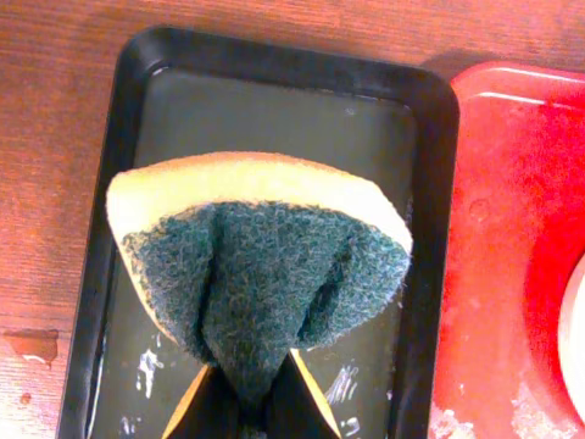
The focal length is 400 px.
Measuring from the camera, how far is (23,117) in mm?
231

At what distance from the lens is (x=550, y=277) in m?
0.27

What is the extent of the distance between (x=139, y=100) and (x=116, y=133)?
37 millimetres

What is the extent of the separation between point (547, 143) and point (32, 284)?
34.5 centimetres

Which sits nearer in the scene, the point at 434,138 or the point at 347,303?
the point at 347,303

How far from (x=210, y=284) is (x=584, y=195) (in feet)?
0.97

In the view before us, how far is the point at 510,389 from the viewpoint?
0.27 meters

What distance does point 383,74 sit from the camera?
9.15 inches

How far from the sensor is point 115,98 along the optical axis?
19.9 centimetres

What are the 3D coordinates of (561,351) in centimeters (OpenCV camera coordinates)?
(17.3, 8.6, 27.0)

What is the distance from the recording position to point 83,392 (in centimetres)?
20.6

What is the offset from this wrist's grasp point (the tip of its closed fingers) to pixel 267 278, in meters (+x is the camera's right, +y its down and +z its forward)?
(0.005, -0.023, -0.022)

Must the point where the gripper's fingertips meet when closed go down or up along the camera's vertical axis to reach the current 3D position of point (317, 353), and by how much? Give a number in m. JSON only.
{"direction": "down", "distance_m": 0.048}

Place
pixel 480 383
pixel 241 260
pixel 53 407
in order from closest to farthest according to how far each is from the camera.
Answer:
pixel 241 260, pixel 53 407, pixel 480 383

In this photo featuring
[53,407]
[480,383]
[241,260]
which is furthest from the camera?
[480,383]

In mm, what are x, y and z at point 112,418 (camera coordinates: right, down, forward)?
(-107, 118, 224)

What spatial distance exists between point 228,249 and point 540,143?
27.9cm

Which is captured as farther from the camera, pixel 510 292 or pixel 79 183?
pixel 510 292

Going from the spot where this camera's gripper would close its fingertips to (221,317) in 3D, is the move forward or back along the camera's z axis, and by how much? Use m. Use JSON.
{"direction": "back", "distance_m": 0.021}

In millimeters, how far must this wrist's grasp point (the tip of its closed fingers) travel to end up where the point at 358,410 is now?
180

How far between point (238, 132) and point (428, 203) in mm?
122

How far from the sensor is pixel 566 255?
27.7 centimetres

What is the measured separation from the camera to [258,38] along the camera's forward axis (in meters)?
0.26

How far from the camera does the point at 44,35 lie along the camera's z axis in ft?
0.78

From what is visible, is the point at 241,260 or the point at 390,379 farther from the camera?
the point at 390,379

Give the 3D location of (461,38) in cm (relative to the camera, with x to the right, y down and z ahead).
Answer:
(11.4, -12.3, 27.9)

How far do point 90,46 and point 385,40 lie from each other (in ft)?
0.63
